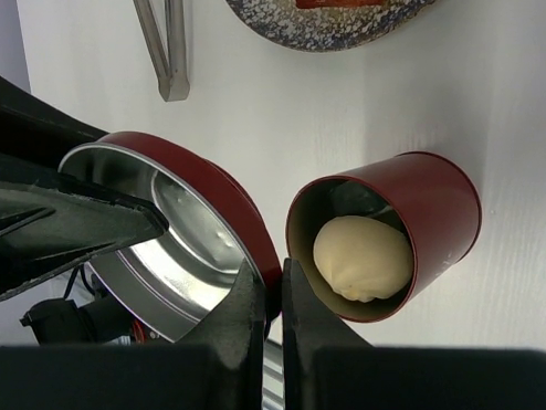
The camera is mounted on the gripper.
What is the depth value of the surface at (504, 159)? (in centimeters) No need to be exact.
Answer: 26 cm.
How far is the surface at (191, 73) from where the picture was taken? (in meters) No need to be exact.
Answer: 0.44 m.
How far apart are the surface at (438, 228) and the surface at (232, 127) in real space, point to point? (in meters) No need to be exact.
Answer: 0.24 m.
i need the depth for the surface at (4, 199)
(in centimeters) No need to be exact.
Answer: 14 cm.
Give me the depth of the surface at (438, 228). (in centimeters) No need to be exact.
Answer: 23 cm.
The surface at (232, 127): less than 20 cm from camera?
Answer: Nope.
